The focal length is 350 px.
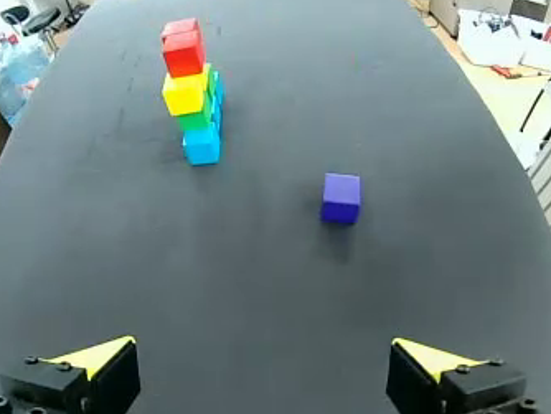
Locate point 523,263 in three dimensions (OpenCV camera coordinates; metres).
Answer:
(0.232, 0.050, 0.260)

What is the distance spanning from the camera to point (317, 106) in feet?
1.255

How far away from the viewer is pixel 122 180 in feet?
1.133

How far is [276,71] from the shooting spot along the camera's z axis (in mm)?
424

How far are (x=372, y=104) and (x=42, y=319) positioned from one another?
417 millimetres

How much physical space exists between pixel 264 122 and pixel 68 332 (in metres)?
0.292

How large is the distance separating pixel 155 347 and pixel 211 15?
1.751 ft

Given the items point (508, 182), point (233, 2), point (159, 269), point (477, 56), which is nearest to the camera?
point (159, 269)

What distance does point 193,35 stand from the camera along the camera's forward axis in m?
0.275

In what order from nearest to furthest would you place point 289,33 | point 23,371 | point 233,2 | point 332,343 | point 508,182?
point 23,371
point 332,343
point 508,182
point 289,33
point 233,2

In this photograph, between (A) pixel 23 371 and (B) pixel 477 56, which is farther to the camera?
(B) pixel 477 56

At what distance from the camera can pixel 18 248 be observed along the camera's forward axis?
308 millimetres

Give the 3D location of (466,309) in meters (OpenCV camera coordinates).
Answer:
(0.158, 0.083, 0.246)

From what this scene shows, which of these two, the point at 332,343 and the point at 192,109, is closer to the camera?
the point at 332,343

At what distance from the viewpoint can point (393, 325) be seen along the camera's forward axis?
0.247 m

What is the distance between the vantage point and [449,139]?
1.129ft

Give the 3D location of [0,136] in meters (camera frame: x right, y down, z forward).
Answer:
(-1.556, -0.421, 1.496)

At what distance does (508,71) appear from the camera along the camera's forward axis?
1.604 meters

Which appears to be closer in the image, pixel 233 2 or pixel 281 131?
pixel 281 131

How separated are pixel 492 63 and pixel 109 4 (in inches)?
78.24

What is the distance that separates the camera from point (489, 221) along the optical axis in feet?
0.942

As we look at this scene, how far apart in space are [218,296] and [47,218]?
224 mm

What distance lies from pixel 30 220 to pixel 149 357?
0.739 feet
